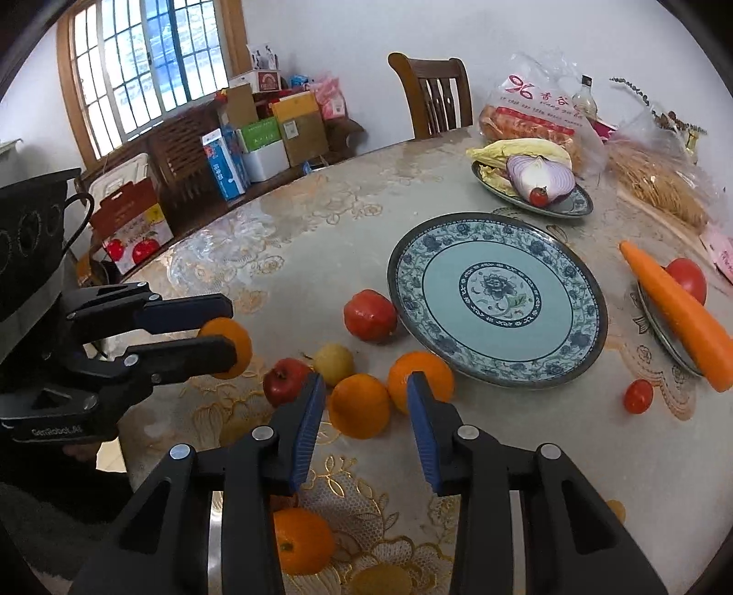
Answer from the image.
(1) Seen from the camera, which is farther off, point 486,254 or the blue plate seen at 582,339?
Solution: Point 486,254
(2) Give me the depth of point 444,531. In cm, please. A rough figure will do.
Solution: About 11 cm
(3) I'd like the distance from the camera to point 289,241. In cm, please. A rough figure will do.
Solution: About 27 cm
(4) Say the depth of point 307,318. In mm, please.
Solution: About 204 mm
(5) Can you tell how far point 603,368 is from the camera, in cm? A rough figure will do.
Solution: About 15 cm
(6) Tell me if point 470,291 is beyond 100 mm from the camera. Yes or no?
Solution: Yes
